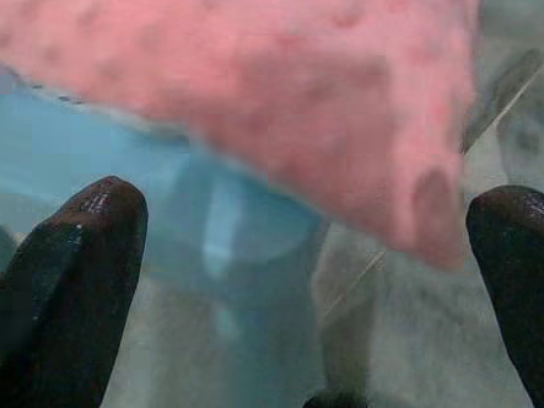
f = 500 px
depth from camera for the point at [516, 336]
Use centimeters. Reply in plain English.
The distance between the lens and the point at [516, 336] is 9.0 cm.
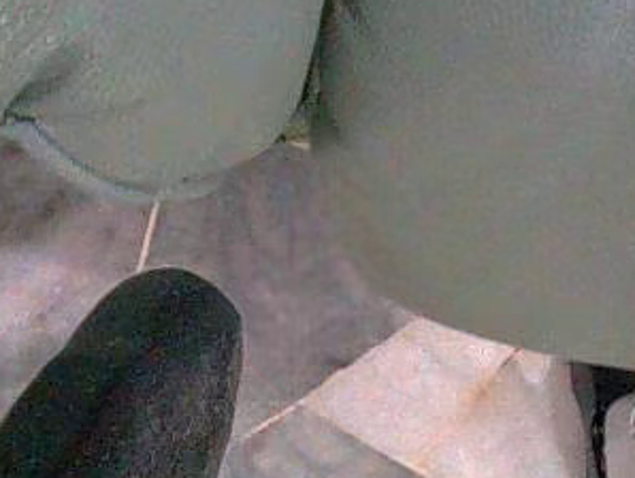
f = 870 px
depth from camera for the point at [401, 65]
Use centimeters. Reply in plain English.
The distance between the lens and the point at [401, 65] is 17.5 cm.
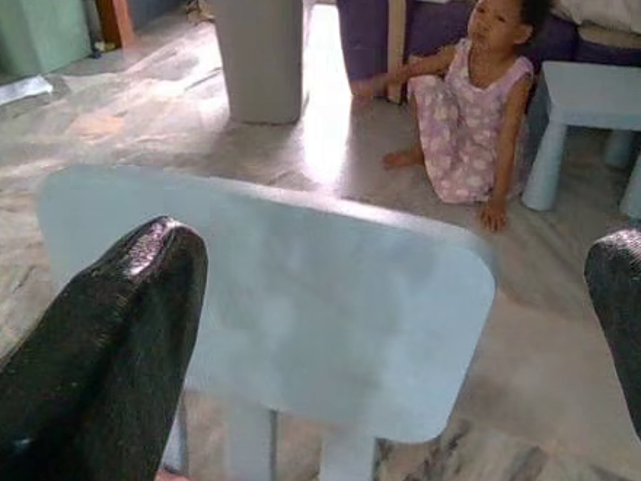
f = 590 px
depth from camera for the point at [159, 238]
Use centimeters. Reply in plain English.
The distance between the lens and the point at [159, 238] is 9.7 cm.
